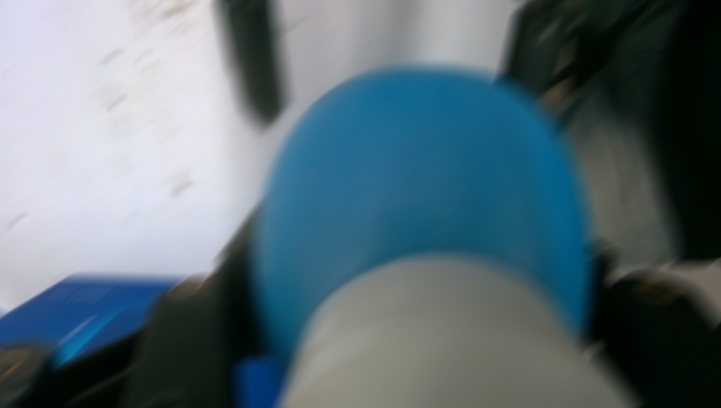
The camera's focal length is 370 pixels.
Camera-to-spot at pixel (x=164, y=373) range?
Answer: 6.1 cm from the camera.
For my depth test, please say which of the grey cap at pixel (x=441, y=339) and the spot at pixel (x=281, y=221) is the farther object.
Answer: That would be the spot at pixel (x=281, y=221).
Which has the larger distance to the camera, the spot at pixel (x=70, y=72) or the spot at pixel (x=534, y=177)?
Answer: That's the spot at pixel (x=70, y=72).
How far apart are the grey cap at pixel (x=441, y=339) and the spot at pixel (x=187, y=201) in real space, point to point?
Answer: About 28.8 cm, straight-line.
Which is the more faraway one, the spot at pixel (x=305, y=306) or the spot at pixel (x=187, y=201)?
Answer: Looks like the spot at pixel (x=187, y=201).
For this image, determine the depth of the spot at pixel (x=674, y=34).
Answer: Maybe 32.3 cm.
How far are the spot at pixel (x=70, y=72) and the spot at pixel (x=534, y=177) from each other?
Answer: 32.4 cm
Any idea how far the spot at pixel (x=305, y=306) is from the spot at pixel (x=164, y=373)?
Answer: About 2.9 cm.
